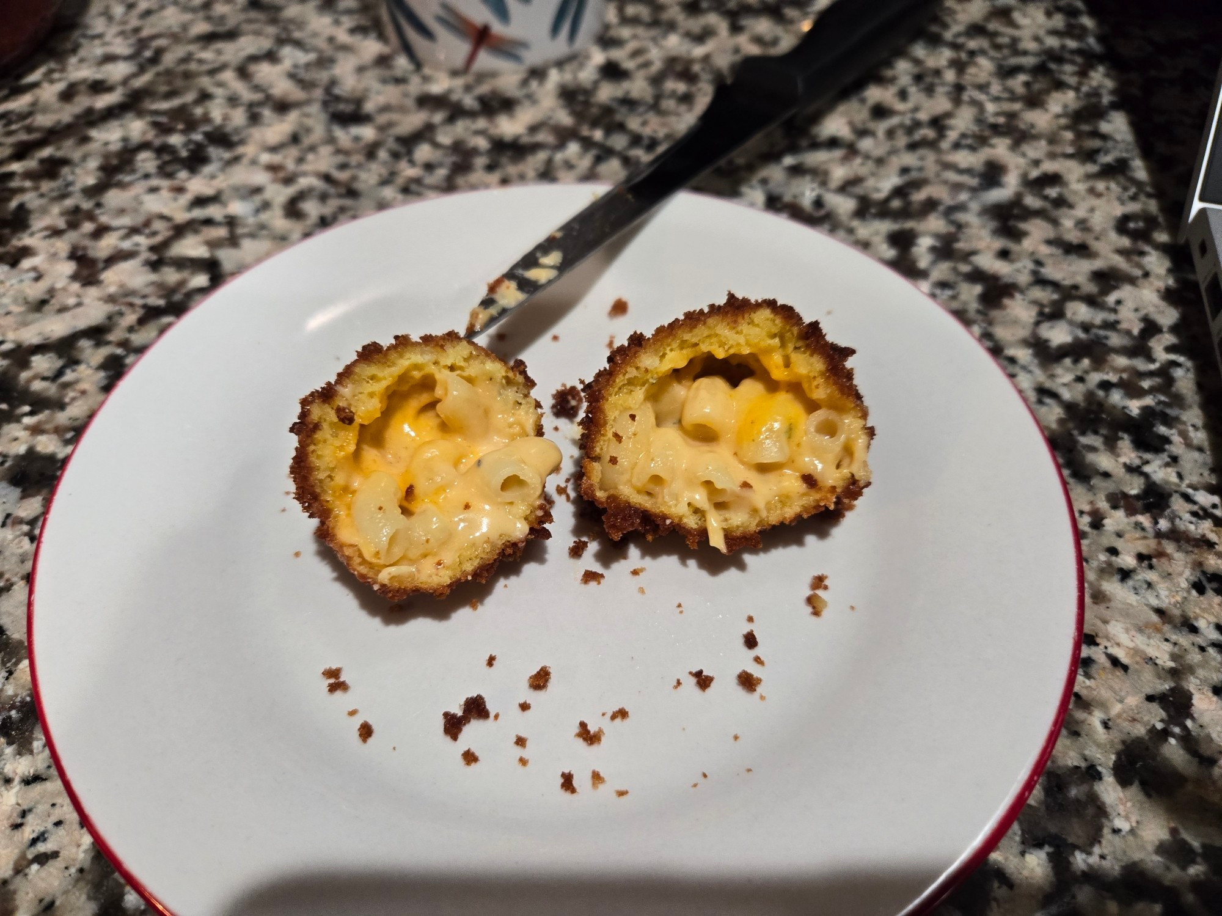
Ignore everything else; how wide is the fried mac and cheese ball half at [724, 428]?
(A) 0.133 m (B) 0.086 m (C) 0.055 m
(C)
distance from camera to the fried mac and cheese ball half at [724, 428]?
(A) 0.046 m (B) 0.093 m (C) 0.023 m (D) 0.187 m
(D)
